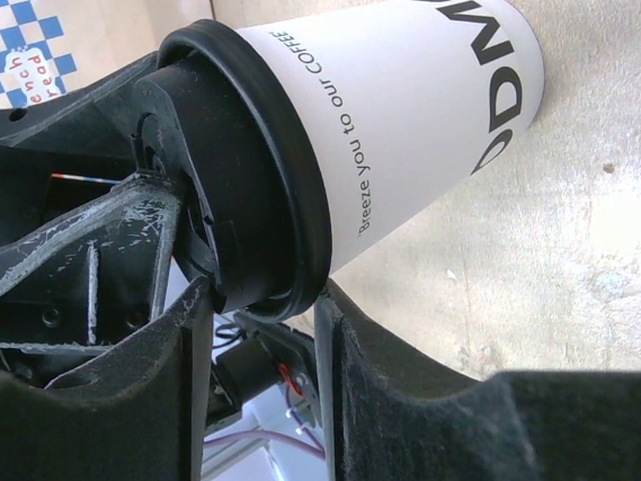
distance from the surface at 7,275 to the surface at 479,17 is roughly 0.169 metres
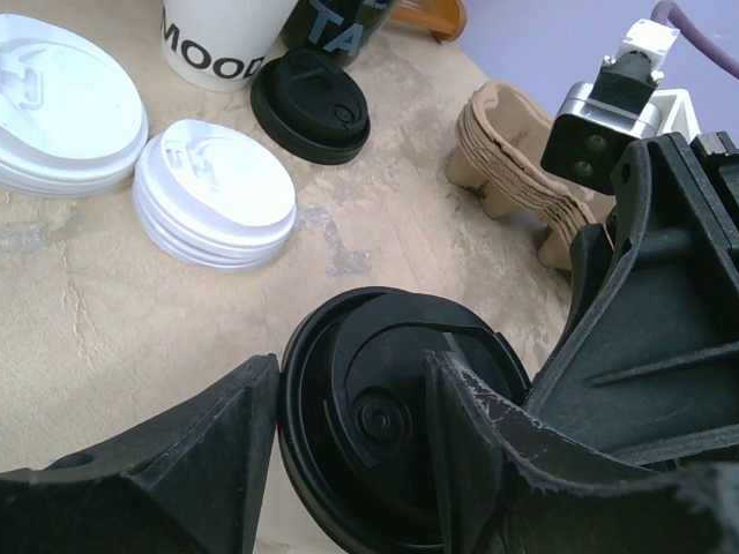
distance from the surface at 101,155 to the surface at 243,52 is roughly 0.117 metres
